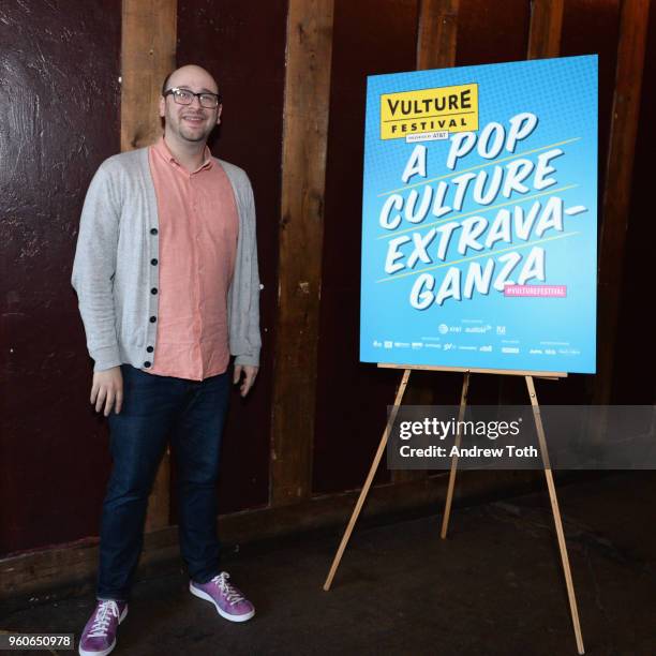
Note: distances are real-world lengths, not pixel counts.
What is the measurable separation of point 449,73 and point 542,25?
1.27 m

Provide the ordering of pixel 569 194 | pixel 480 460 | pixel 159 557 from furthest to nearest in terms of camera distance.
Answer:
1. pixel 480 460
2. pixel 159 557
3. pixel 569 194

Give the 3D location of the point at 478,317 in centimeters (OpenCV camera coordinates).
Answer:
(51, -3, 241)

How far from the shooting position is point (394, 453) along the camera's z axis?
3.30m

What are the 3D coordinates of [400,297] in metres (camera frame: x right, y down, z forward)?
(0.26, -0.11, 2.49)

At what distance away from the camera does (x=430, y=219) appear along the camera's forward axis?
2.44 meters

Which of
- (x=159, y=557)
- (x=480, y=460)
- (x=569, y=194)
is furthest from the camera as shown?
(x=480, y=460)

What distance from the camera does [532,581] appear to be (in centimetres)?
274

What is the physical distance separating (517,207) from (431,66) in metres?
1.03

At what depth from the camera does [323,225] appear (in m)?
2.94

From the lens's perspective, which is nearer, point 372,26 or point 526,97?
point 526,97

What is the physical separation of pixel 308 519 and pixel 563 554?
45.7 inches

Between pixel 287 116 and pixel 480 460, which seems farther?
pixel 480 460

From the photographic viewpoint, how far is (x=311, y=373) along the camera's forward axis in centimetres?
300

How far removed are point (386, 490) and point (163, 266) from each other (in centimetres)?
165

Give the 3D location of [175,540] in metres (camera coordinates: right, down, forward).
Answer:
(-0.59, 0.83, 2.73)

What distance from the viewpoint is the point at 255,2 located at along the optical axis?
2643 mm

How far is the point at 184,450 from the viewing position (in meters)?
2.41

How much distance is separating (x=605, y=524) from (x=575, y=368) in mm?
1400

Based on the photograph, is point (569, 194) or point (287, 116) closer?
point (569, 194)

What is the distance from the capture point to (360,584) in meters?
2.69

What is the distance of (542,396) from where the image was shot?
12.5 ft

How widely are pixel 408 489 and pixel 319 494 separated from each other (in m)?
0.47
